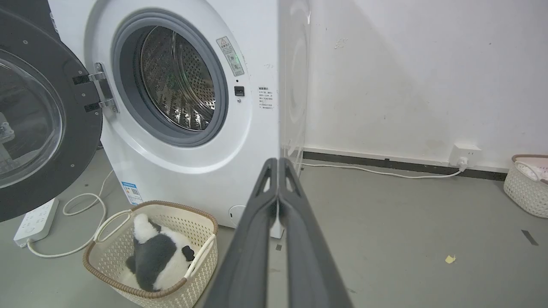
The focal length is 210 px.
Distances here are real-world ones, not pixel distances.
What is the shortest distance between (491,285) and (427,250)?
0.539 feet

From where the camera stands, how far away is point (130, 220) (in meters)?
0.610

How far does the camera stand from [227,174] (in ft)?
1.923

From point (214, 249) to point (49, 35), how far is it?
0.639 meters

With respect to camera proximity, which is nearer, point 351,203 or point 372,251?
point 372,251

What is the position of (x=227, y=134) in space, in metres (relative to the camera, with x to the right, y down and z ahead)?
(-0.117, -0.044, 0.546)

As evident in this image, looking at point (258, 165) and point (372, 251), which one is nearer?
point (258, 165)

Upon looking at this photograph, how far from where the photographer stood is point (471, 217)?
2.404 ft

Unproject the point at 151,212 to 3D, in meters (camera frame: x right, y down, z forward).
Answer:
(-0.377, 0.189, 0.645)

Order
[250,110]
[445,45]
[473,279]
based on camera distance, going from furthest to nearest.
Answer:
[445,45]
[473,279]
[250,110]

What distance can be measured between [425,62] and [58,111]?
3.828 ft

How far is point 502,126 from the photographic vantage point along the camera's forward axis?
0.798 m

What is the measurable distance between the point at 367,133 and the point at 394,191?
0.915ft

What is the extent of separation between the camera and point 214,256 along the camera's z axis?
56.0cm

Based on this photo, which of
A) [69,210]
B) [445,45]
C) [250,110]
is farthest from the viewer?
[69,210]

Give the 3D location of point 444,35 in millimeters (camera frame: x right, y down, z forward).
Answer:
(613, -415, 722)

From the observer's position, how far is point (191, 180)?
2.104 feet

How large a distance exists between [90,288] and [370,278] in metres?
0.785

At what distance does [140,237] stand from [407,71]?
107.6 centimetres

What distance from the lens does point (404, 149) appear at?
3.128 feet

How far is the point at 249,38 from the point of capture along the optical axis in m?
0.403

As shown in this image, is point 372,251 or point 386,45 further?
point 386,45

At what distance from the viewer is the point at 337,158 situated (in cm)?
106.1
